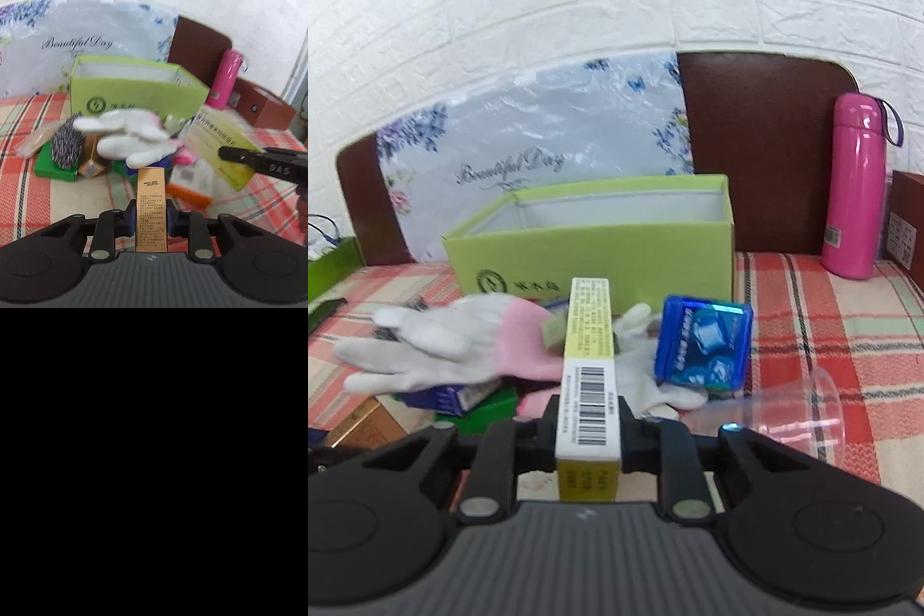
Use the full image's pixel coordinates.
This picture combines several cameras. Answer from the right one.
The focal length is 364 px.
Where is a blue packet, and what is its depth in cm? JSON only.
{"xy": [703, 346], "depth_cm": 21.4}
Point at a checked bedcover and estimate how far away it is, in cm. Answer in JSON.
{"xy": [876, 341], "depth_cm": 23.5}
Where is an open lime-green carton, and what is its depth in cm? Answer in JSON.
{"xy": [599, 253], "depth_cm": 30.3}
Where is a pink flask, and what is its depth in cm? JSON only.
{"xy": [854, 185], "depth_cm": 27.6}
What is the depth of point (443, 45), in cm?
39.8
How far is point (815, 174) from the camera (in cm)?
33.7
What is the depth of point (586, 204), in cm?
44.6
